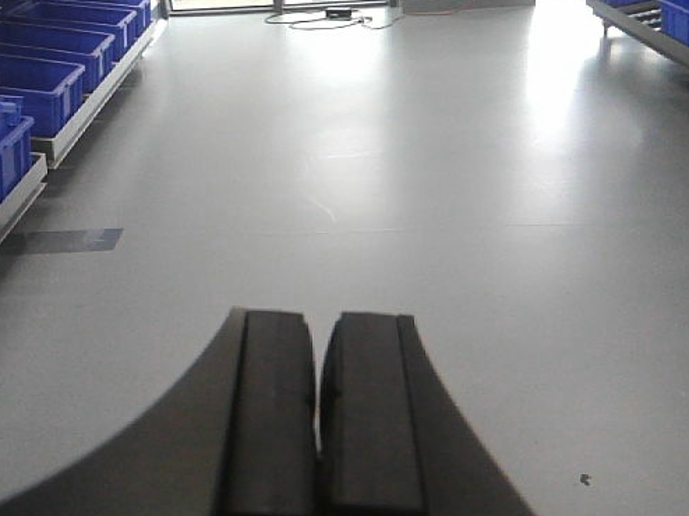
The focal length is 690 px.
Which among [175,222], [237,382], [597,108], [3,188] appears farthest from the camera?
[597,108]

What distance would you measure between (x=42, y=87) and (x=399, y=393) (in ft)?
8.41

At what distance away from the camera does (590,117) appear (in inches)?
106.07

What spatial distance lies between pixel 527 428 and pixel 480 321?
12.97 inches

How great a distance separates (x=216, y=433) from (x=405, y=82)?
3.25 metres

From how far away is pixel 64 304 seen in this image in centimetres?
172.2

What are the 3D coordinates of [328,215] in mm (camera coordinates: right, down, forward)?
(-47, -133, 2088)

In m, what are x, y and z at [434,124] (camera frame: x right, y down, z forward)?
(0.362, -0.536, 2.715)

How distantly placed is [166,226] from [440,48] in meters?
2.22

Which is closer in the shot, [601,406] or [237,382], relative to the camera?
[237,382]

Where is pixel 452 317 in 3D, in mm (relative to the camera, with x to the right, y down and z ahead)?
(256, 138, 1644)

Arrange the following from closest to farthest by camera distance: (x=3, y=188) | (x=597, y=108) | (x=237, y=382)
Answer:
1. (x=237, y=382)
2. (x=3, y=188)
3. (x=597, y=108)

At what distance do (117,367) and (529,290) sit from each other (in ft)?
3.26

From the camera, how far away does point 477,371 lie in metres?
1.48

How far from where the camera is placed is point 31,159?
190.1cm

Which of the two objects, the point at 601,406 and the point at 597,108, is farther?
the point at 597,108

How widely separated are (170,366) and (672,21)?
249.2 cm

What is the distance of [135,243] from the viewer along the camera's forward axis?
1.99 m

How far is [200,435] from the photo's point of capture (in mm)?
86

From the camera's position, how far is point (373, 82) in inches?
127.09

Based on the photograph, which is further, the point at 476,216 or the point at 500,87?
the point at 500,87

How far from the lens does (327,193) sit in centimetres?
222.3

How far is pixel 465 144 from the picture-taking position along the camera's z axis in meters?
2.53
